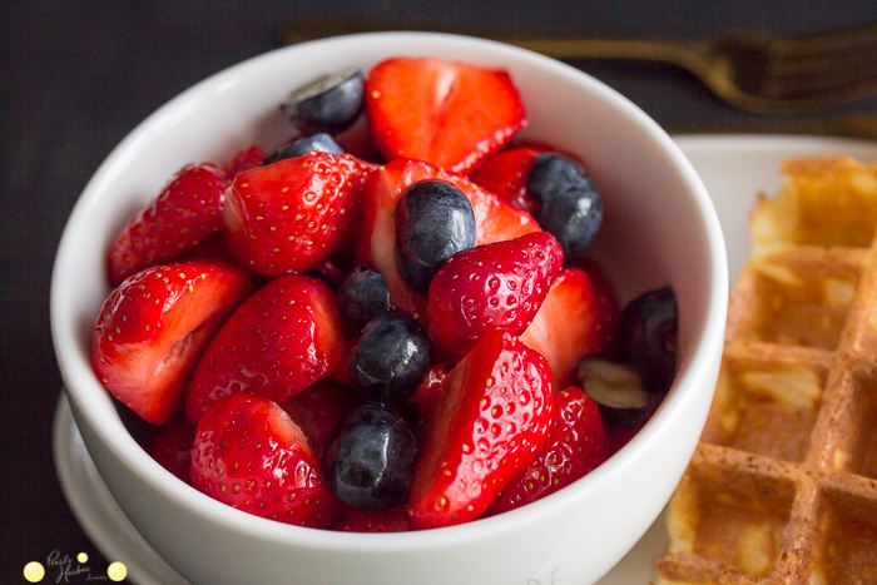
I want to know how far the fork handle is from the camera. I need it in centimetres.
36.5 centimetres
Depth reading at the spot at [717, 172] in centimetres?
30.7 centimetres
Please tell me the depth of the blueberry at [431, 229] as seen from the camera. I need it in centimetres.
21.4 centimetres
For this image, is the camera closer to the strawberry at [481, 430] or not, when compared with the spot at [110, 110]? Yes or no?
Yes
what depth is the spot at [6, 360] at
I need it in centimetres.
29.9 centimetres
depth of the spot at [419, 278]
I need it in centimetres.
21.9 centimetres
